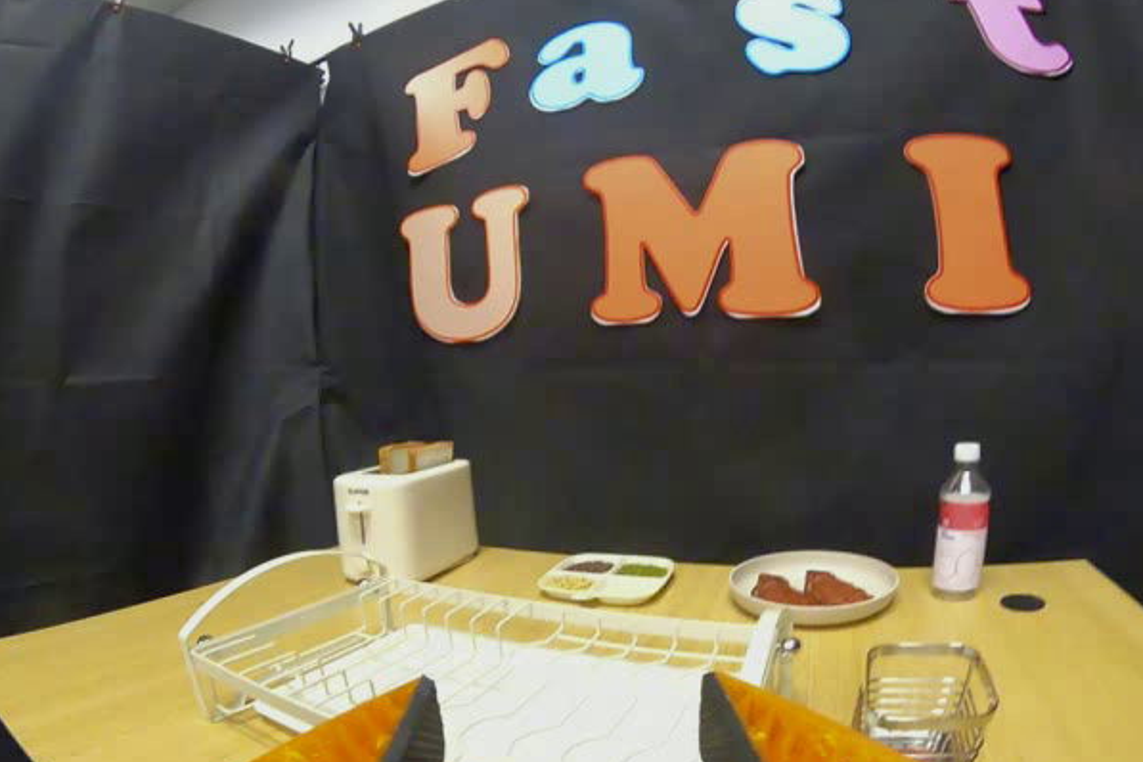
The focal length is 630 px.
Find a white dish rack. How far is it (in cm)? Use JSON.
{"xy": [489, 674], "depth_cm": 48.9}
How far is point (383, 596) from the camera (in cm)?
57.6
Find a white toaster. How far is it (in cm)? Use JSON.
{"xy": [404, 514], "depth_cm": 73.7}
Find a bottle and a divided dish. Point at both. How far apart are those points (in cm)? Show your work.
Bottle: pixel (962, 523), depth ≈ 56.9 cm
Divided dish: pixel (607, 581), depth ≈ 72.9 cm
Gap in the image plane ≈ 38.5 cm
Depth gap = 72.9 − 56.9 = 16.0 cm
Total distance = √(gap in the image plane² + depth gap²) = √(38.5² + 16.0²) = 41.7 cm
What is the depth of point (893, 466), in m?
0.773
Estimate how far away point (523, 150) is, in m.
1.033
